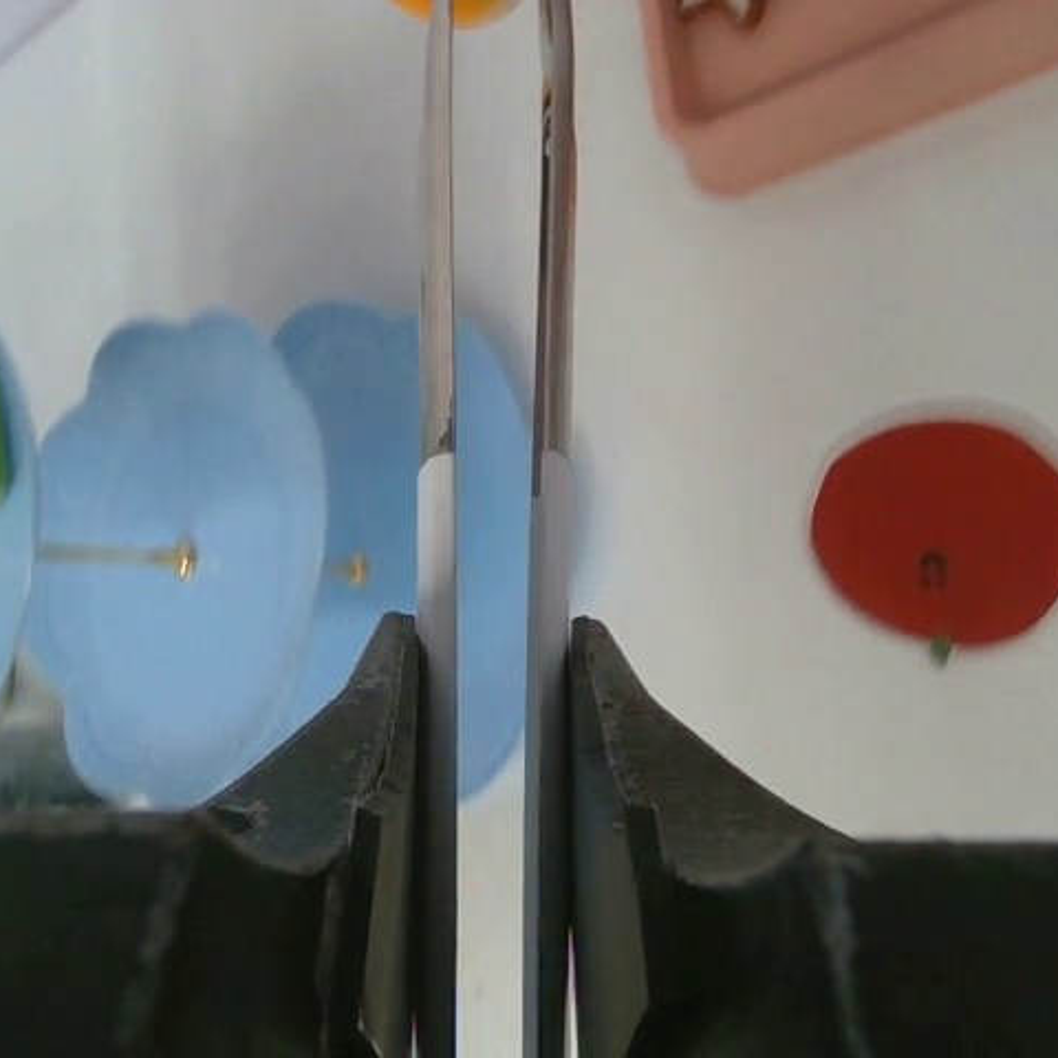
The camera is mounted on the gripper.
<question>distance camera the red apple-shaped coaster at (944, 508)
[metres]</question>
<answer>Roughly 0.318 m.</answer>
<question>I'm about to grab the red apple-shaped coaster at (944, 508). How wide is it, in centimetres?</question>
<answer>roughly 8.3 cm</answer>
